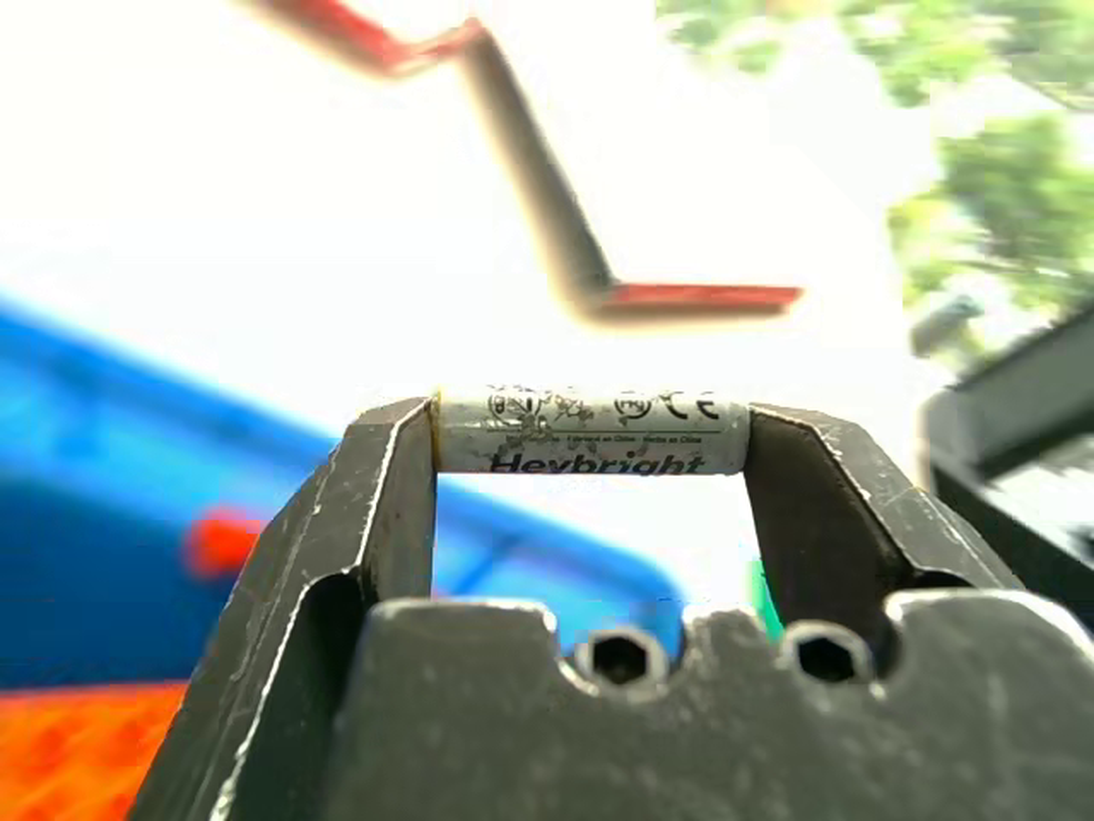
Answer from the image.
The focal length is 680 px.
From the camera, how far is the single battery? No need to be exact.
10cm.

What would a ruler say the single battery is, lengthwise? No need to be exact.
5cm.

Please check if the single battery's width goes beyond 3cm. Yes or no?
No.

